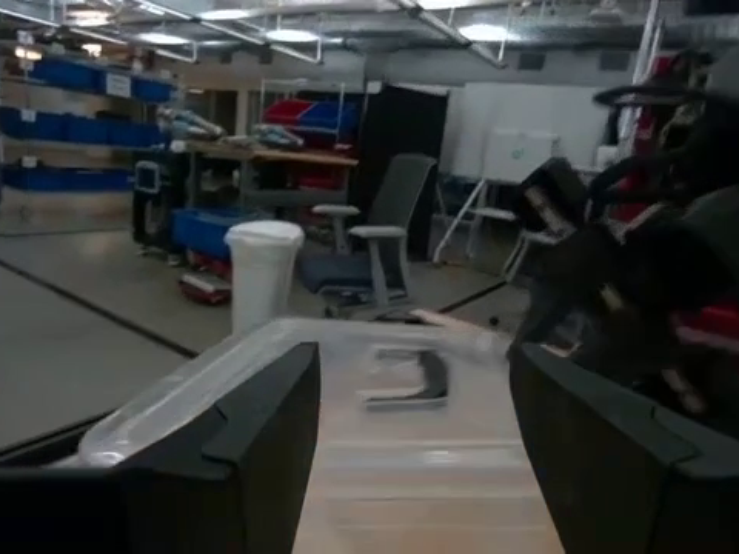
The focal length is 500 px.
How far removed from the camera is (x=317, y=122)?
16.574 ft

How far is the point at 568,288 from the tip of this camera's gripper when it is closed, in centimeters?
20.6

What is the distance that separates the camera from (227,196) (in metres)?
3.678

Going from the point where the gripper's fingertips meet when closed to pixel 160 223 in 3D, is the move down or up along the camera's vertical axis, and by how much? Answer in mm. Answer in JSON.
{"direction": "up", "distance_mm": 432}

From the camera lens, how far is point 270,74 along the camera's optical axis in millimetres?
5881

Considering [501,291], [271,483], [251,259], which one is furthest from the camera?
[501,291]

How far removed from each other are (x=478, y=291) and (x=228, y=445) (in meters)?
4.147

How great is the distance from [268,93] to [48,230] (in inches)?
106.93

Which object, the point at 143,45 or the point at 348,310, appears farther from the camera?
the point at 143,45

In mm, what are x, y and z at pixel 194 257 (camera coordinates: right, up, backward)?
(-1159, 128, -3329)

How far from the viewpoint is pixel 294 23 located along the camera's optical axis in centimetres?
575.3

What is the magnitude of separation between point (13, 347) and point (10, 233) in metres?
2.398

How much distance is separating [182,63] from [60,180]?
6.595 ft

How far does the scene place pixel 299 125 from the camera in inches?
200.69

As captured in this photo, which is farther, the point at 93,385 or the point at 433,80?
the point at 433,80

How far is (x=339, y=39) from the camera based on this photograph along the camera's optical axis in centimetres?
572.2

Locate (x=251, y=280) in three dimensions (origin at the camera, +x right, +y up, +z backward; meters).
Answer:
(-0.600, -0.020, -2.558)

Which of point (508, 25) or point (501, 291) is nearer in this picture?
point (501, 291)

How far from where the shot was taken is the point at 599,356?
0.285m

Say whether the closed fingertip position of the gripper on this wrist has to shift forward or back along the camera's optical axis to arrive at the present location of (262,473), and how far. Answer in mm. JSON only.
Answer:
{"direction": "back", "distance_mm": 43}

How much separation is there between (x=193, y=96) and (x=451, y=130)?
2819 millimetres

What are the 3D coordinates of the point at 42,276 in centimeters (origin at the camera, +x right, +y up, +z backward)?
(-214.3, 0.5, -327.7)

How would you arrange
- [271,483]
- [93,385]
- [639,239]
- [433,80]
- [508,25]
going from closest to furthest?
[271,483] → [639,239] → [93,385] → [508,25] → [433,80]

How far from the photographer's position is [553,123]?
453.9 cm

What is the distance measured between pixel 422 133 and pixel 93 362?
3379mm

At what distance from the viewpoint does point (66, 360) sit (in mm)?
2258

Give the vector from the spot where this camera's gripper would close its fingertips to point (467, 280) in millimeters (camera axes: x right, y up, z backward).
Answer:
(857, -14, -4312)
